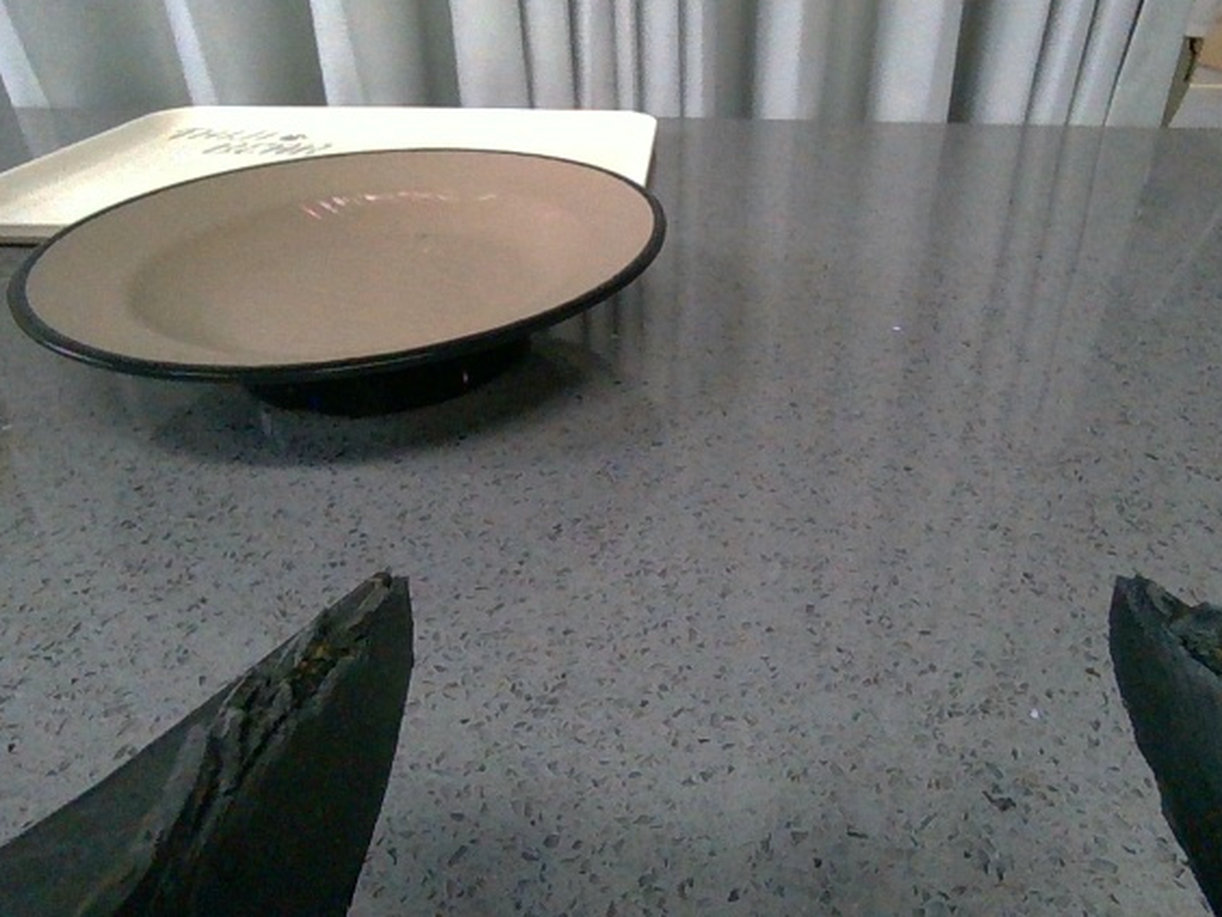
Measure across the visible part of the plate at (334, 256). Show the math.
Actual size ≈ 21.0 cm
Edge pixels: (11, 282), (629, 282)
Size in the image = 629 − 11 = 618 px
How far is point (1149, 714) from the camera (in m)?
0.092
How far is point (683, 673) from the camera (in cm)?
20.6
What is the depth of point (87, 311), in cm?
28.8
